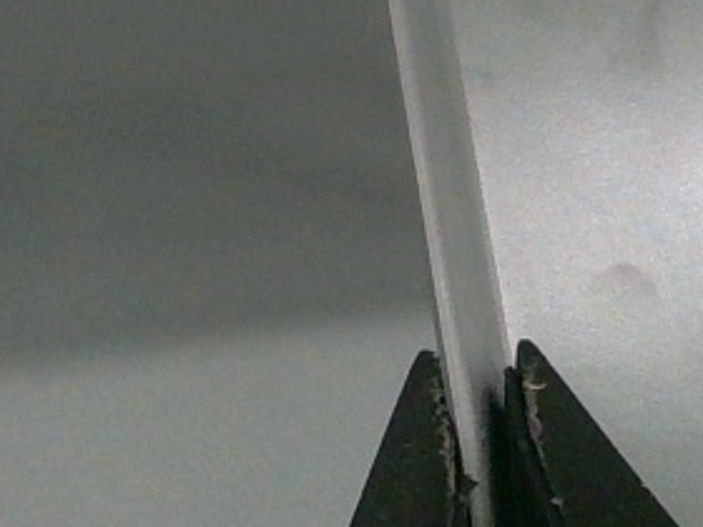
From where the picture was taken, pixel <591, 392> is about 10cm away.
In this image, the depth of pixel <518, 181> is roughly 11cm.
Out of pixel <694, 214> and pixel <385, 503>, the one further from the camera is pixel <694, 214>.
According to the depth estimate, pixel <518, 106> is 11cm from the camera.
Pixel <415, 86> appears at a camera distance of 11cm.
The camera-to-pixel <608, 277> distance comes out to 11cm.
